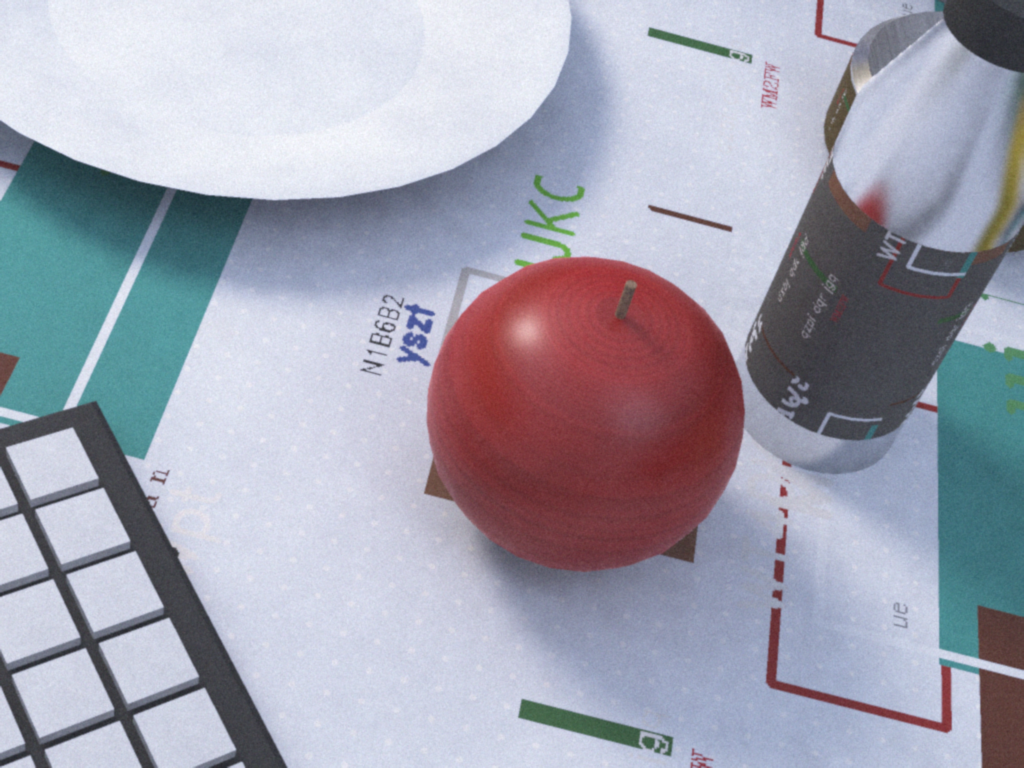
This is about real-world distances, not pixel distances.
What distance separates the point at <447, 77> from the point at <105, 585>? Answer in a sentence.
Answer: It comes to 0.216m.
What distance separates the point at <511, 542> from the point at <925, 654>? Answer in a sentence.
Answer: It comes to 0.114m.
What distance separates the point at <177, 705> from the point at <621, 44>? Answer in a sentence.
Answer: It comes to 0.295m.
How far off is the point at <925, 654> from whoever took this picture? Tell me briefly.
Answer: 0.418m or so.
